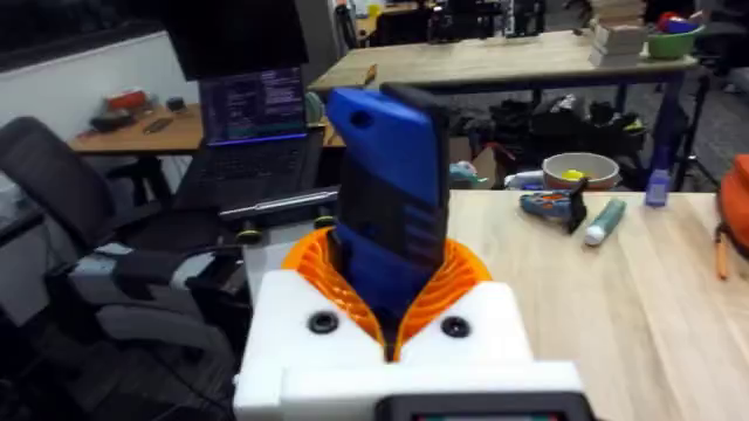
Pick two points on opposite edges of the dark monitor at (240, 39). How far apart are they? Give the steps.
True size ≈ 60.2 cm
Opposite edges: (171, 39), (303, 39)
Size in pixels = 303 - 171 = 132 px
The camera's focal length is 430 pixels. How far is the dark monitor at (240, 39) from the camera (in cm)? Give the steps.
Depth = focal length × true size / size in pixels = 430 × 60.2 / 132 = 196.1 cm
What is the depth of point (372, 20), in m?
4.342
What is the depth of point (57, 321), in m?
0.535
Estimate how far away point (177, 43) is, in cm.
193.8
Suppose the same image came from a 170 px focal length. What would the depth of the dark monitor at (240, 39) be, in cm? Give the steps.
Depth = focal length × true size / size in pixels = 170 × 60.2 / 132 = 77.5 cm
